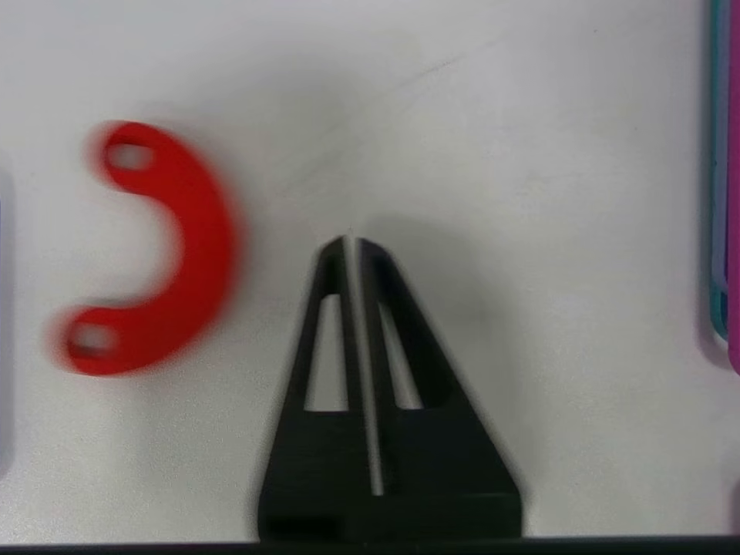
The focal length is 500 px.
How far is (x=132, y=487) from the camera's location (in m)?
0.13

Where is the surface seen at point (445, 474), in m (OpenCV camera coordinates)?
(0.010, 0.027, 0.070)

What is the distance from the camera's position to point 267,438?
13.4 centimetres

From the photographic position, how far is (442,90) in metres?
0.15

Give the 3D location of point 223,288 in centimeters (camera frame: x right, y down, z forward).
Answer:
(-4.0, 0.3, 13.1)

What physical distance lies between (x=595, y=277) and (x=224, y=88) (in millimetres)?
119

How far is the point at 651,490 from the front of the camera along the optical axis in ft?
0.46

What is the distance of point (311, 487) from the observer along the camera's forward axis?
0.07 metres

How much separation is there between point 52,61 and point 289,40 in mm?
71

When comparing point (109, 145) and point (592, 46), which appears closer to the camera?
point (109, 145)

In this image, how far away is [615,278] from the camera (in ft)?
0.48

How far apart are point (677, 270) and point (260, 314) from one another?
118mm

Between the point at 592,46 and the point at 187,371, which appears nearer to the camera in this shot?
the point at 187,371

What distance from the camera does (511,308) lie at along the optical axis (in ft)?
0.47

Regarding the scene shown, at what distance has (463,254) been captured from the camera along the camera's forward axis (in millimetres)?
143

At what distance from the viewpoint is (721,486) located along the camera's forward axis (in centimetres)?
14.3

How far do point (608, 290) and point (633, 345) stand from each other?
0.054 ft

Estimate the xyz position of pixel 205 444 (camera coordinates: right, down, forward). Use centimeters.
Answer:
(-4.5, 4.5, 13.1)

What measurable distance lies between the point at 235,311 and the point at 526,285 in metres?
0.08
